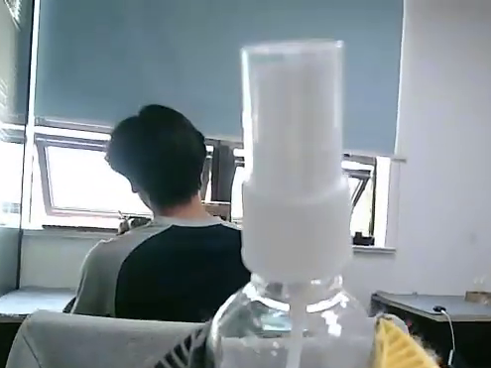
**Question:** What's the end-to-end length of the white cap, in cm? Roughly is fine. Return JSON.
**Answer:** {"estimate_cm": 5}

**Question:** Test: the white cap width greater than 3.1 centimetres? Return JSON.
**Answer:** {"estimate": false}

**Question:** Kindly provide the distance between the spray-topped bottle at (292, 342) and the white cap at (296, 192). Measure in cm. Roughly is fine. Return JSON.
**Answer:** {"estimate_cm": 3}

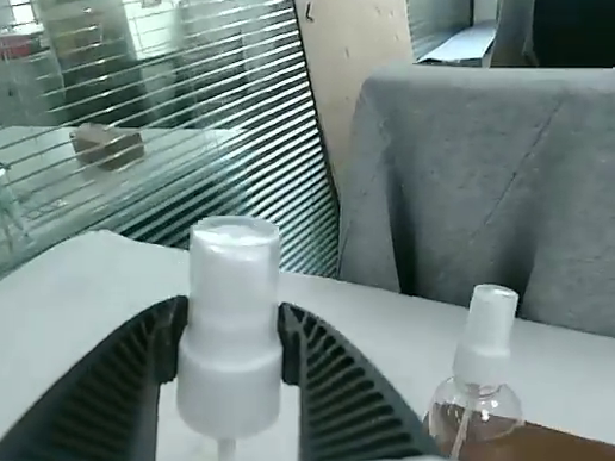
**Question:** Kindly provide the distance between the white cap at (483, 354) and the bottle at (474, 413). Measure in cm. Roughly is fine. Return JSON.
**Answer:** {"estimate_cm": 3}

